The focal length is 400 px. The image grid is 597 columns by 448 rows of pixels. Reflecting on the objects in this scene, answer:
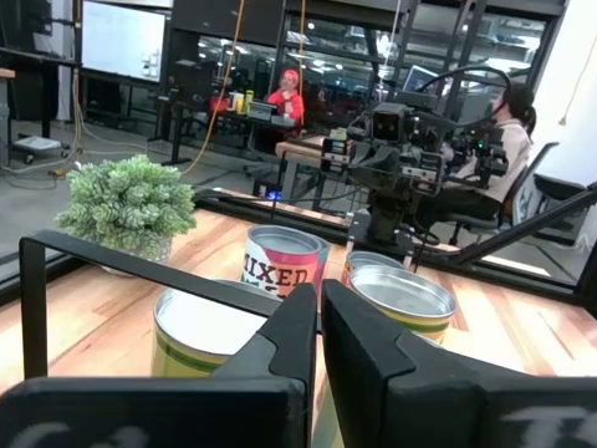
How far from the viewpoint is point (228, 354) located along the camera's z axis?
0.533 ft

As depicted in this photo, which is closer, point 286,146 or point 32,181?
point 286,146

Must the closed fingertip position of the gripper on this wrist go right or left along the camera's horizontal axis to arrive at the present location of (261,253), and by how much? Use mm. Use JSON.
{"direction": "left", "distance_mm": 29}

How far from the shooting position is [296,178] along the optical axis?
2401 mm

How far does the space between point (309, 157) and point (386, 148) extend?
1456mm

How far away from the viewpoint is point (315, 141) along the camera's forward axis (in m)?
2.420

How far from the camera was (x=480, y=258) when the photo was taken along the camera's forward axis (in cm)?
75.2

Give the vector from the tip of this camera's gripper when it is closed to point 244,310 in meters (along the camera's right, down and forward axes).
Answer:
(-0.023, 0.008, 0.022)

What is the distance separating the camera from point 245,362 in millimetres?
62

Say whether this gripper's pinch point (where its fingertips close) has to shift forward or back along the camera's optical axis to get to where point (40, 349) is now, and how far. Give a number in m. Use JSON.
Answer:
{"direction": "forward", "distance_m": 0.053}

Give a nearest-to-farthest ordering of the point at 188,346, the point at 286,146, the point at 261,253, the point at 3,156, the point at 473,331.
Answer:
the point at 188,346, the point at 261,253, the point at 473,331, the point at 286,146, the point at 3,156

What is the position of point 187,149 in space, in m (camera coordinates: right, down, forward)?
(-1.291, -0.855, 4.610)

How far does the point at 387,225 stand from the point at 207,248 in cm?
33.4

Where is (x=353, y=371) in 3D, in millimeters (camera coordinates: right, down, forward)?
(10, 27, 75)

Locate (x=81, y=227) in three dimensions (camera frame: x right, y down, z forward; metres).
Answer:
(-0.240, 0.003, 0.433)

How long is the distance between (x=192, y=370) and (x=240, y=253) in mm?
474

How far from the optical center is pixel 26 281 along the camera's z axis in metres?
0.148

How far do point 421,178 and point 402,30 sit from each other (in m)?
4.045

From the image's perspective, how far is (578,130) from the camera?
168.02 inches

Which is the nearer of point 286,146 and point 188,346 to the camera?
point 188,346

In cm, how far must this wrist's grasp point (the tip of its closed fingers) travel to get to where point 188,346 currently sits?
7.8

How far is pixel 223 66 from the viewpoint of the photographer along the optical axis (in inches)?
163.53

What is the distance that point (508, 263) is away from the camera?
84.5cm

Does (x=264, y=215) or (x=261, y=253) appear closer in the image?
(x=261, y=253)

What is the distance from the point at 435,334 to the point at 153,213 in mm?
331

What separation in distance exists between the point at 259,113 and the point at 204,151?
41.73 inches

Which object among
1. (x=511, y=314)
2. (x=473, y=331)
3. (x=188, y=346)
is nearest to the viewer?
(x=188, y=346)
